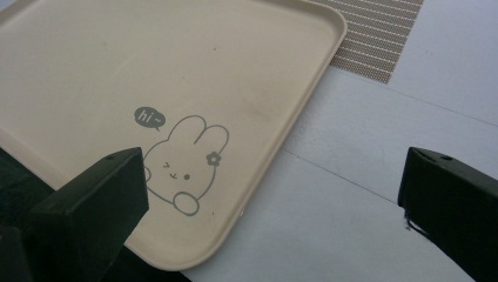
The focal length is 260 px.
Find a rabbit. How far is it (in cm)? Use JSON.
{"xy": [182, 161], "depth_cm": 19.7}
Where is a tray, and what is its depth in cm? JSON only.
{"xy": [179, 78], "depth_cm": 23.9}
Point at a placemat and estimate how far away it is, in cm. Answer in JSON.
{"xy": [379, 19], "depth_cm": 25.5}
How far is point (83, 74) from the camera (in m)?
0.254
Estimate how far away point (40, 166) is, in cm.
20.5
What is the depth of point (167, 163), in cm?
19.7
